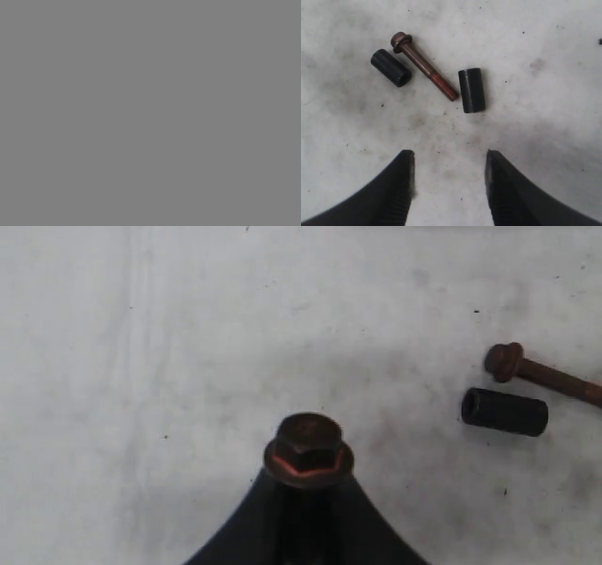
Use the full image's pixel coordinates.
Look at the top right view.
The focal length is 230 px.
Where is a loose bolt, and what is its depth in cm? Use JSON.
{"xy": [424, 64], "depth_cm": 19.6}
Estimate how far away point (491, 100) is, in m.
0.188
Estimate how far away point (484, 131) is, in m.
0.192
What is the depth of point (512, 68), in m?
0.180
